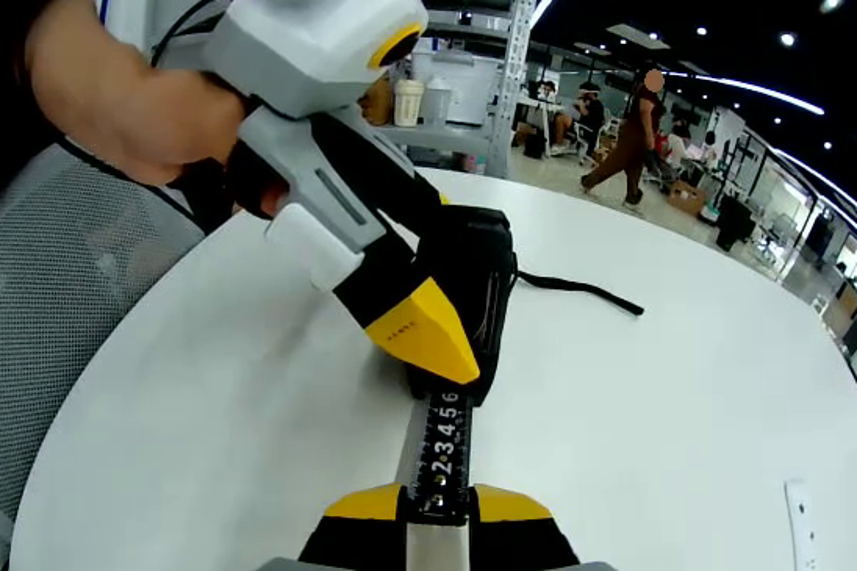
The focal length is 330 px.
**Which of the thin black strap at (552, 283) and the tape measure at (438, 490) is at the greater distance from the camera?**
The thin black strap.

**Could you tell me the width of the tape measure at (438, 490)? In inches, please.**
0.8 in.

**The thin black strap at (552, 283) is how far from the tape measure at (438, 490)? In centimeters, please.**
19.9 cm.

